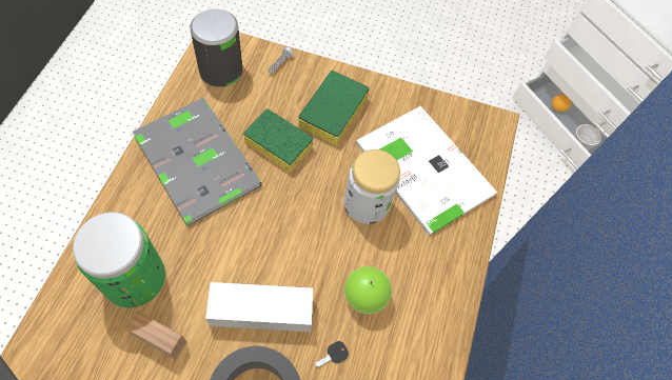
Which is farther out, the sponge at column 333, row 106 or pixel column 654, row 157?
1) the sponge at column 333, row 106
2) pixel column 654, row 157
1
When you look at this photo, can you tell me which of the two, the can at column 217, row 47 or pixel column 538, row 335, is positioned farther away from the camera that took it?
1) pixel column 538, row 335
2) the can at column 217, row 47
1
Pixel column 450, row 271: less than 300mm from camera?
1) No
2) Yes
1
